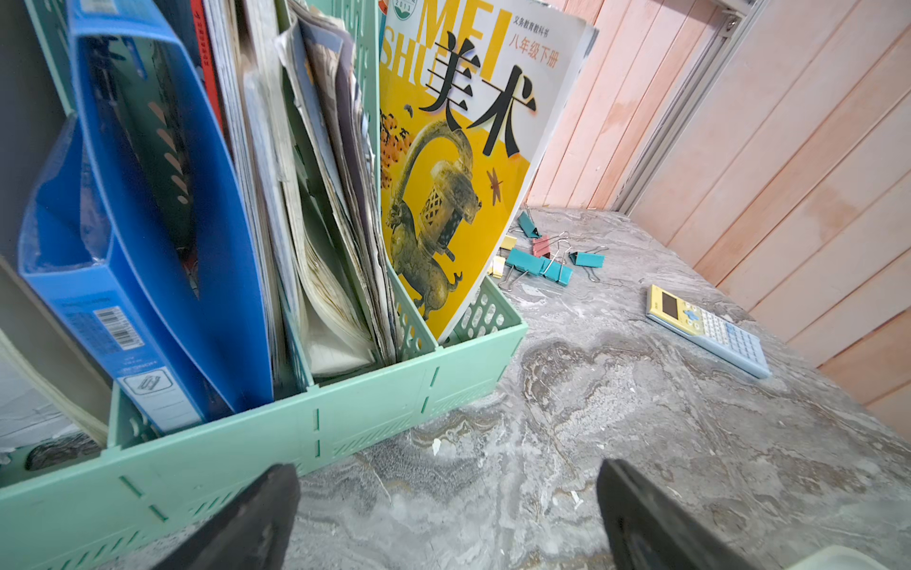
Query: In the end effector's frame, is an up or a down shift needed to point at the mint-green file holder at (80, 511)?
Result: down
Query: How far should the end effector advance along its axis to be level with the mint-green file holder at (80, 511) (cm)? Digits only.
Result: 2
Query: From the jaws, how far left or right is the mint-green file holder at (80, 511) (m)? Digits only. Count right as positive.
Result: -0.16
